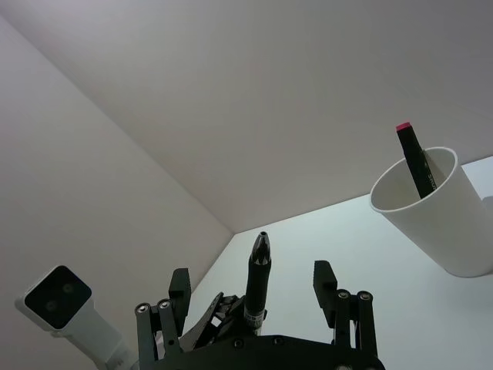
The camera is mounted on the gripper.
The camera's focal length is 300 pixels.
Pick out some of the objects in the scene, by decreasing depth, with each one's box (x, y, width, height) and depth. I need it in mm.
1. black marker: [396, 123, 41, 76]; 303 mm
2. white cup: [370, 147, 123, 131]; 264 mm

